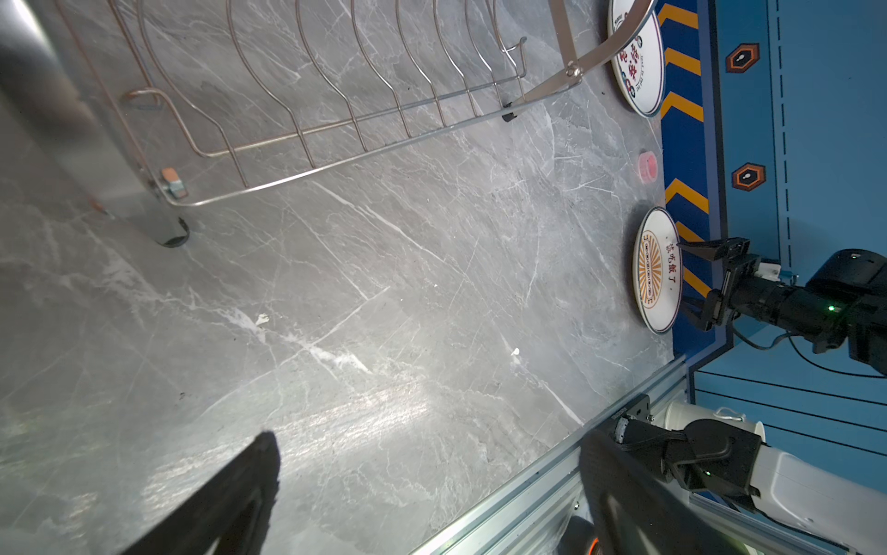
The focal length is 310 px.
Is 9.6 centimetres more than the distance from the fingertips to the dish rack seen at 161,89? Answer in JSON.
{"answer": false}
